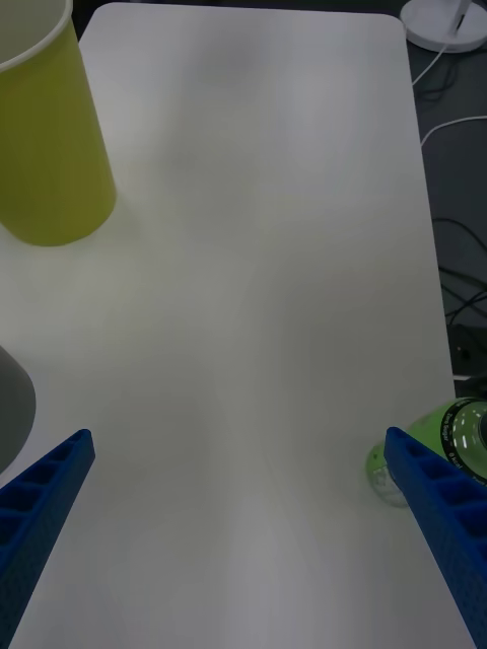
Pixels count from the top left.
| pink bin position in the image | Not in this picture. |
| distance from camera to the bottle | 254 mm. |
